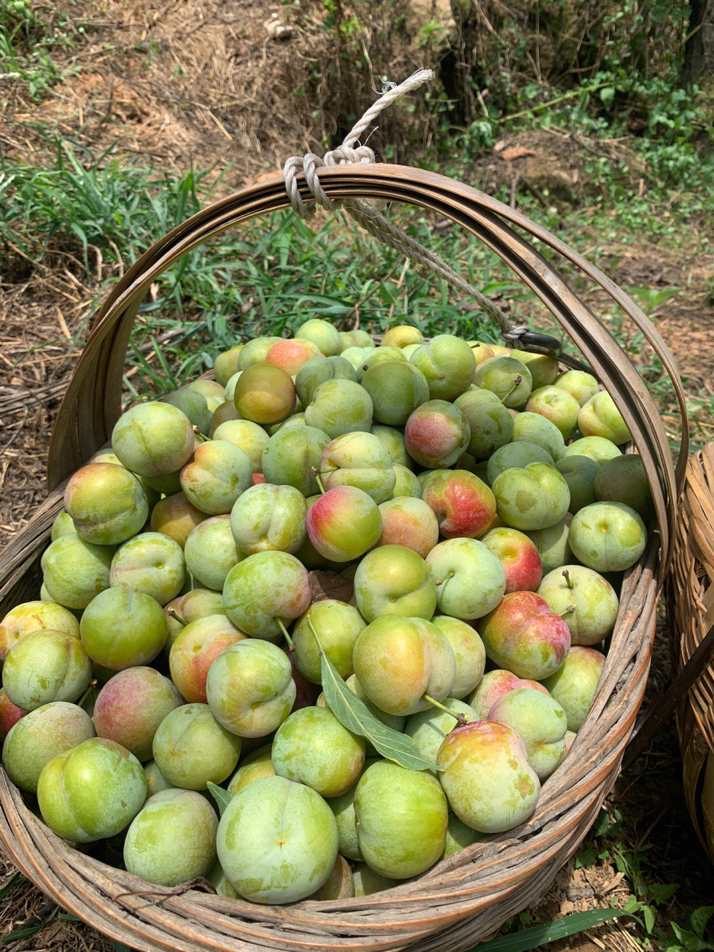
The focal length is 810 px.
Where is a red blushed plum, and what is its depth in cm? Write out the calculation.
Location: (488, 777)
Edges: (464, 726), (512, 828)
Apparent span = sqrt((512 - 464)**2 + (828 - 726)**2) = 113 px
Real span ~ 4.3 cm
Depth = focal length * real span / apparent span = 810 * 4.3 / 113 = 30.8 cm
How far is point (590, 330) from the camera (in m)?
0.35
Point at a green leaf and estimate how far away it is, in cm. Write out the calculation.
Location: (367, 720)
Edges: (311, 625), (438, 768)
Apparent span = sqrt((438 - 311)**2 + (768 - 625)**2) = 191 px
Real span ~ 7.6 cm
Depth = focal length * real span / apparent span = 810 * 7.6 / 191 = 32.2 cm
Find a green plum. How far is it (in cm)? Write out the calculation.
Location: (283, 828)
Edges: (272, 904), (281, 777)
Apparent span = sqrt((281 - 272)**2 + (904 - 777)**2) = 127 px
Real span ~ 4.6 cm
Depth = focal length * real span / apparent span = 810 * 4.6 / 127 = 29.3 cm
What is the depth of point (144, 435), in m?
0.40
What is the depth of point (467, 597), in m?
0.37
